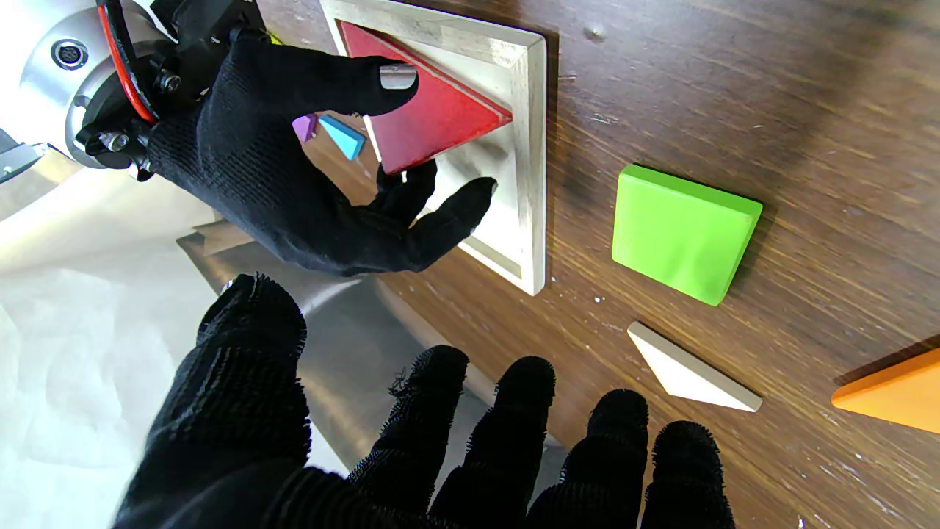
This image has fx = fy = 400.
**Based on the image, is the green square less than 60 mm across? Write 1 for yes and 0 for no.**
1

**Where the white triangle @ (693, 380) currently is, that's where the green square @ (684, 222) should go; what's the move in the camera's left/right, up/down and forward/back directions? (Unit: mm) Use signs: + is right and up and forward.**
+37, -74, +57

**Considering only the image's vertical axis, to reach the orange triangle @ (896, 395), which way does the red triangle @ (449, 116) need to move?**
down

